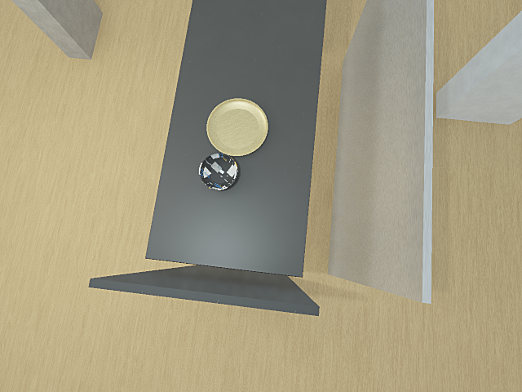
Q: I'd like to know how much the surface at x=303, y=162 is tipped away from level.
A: About 0 degrees
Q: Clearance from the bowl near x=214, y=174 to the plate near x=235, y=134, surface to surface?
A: About 1.1 centimetres
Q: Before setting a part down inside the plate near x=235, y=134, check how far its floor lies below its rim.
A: About 1.4 centimetres
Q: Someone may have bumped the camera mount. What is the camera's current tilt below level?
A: About 79 degrees
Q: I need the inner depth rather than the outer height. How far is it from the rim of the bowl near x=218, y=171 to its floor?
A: About 3.5 centimetres
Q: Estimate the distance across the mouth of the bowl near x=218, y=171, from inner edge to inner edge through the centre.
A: About 11.8 centimetres
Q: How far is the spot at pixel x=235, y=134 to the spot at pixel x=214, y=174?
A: About 15.6 centimetres
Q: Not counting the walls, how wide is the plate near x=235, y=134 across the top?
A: About 19.9 centimetres
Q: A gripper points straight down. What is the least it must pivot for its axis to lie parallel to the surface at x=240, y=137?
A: About 90 degrees
